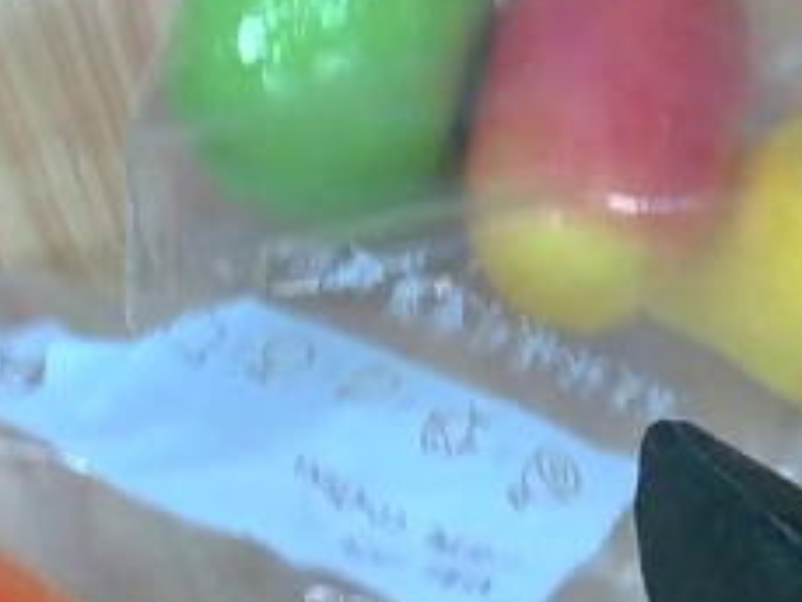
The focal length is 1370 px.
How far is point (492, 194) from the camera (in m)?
0.29
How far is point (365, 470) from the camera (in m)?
0.24
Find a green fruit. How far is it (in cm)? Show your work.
Position in the image: (330, 26)
Edges: (177, 22), (465, 96)
Size in the image = sqrt((465 - 177)**2 + (96 - 22)**2) = 297 px
True size ~ 6.7 cm
Depth = focal length * true size / size in the image = 1370 * 6.7 / 297 = 30.9 cm
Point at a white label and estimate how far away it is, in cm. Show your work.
Position in the image: (250, 425)
Edges: (24, 328), (587, 561)
Size in the image = sqrt((587 - 24)**2 + (561 - 328)**2) = 609 px
True size ~ 10.7 cm
Depth = focal length * true size / size in the image = 1370 * 10.7 / 609 = 24.1 cm
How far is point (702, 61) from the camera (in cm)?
30.0
